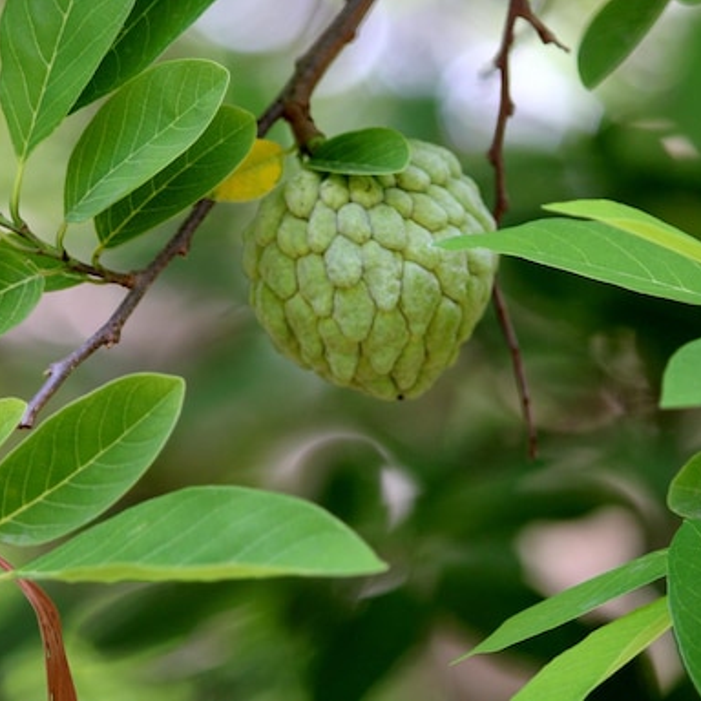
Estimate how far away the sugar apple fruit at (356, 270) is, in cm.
142.5
